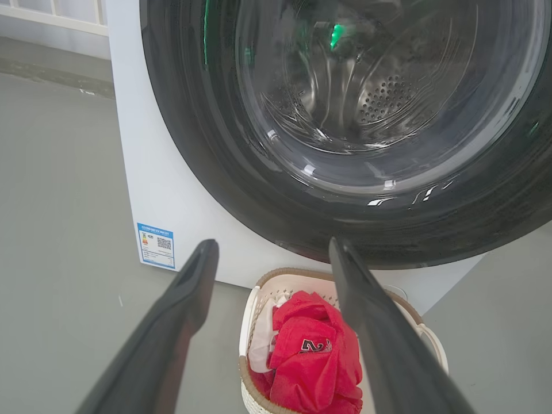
- Is the perforated steel drum at x=382, y=98 more distant from the camera than 20 cm?
- yes
- Is the point at x=172, y=118 at a shallower depth than the point at x=45, y=135?
- yes
- Based on this photo, what's the distance between the point at x=204, y=108 and the point at x=172, y=118 in centimetres? Round it.
- 4 cm
- which is nearer, the point at x=539, y=367 or the point at x=544, y=184
- the point at x=544, y=184
- How much more distant than the point at x=230, y=271 is the point at x=510, y=333 in centimetres? Round it.
- 11 cm
- How far does the camera sit from the point at x=204, y=108 in centimetres? Round it.
- 33 cm
